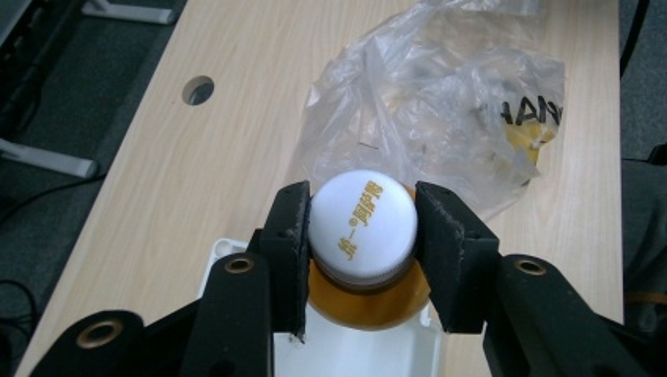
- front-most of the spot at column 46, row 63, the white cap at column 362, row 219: The white cap at column 362, row 219.
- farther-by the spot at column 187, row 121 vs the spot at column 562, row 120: 9.1cm.
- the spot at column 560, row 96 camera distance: 33.5cm.
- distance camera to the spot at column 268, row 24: 49.7cm.
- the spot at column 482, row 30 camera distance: 42.5cm.
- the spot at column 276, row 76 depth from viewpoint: 46.3cm.
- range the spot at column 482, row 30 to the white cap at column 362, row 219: 43.2cm.
